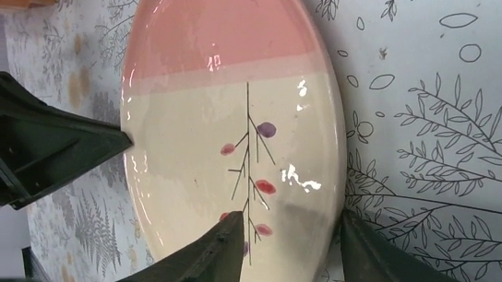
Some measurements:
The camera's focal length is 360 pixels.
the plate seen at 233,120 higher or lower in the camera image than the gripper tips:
higher
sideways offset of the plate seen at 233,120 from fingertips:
left: 0.031 m
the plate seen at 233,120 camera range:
0.188 m
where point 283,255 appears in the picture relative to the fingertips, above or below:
below
